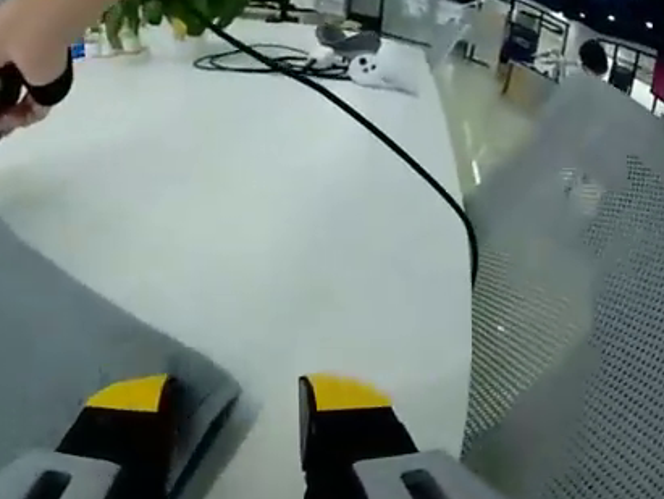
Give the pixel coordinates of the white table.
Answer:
(265, 202)

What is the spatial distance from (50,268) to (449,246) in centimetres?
26.9

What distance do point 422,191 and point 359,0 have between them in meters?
6.718

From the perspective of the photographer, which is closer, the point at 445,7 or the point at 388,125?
the point at 388,125

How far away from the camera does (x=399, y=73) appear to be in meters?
0.566

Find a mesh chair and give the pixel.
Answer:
[621, 314]

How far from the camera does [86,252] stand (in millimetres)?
167

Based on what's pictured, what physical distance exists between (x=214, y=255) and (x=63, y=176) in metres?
0.168

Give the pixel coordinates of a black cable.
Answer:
[378, 138]

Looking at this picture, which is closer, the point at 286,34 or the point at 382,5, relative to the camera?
the point at 286,34

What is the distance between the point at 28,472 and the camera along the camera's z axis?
0.117ft

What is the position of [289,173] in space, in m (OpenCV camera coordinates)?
(-0.034, -0.063, 0.279)

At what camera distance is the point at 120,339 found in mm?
133

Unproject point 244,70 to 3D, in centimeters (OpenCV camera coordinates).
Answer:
(-14.2, -31.5, 52.9)

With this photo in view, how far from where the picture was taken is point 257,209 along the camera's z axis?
0.234 meters

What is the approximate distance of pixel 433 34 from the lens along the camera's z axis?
5.405 m

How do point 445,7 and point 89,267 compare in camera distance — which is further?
point 445,7

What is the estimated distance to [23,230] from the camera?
16.2 cm

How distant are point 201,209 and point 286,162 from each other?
10.1 centimetres

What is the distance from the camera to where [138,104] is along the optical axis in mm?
356
